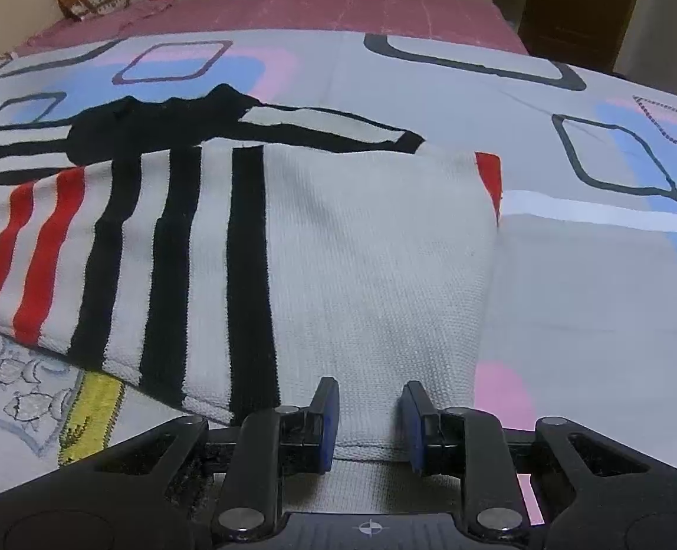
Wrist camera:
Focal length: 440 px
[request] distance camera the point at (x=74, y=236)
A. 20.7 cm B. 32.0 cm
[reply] A. 20.7 cm
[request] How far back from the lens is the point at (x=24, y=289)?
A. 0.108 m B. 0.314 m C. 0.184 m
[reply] C. 0.184 m
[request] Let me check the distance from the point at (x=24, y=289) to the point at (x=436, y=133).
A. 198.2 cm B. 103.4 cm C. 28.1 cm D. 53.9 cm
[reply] C. 28.1 cm
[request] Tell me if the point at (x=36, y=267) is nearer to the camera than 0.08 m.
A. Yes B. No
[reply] B. No
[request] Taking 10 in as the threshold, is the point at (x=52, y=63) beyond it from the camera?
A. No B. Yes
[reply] B. Yes
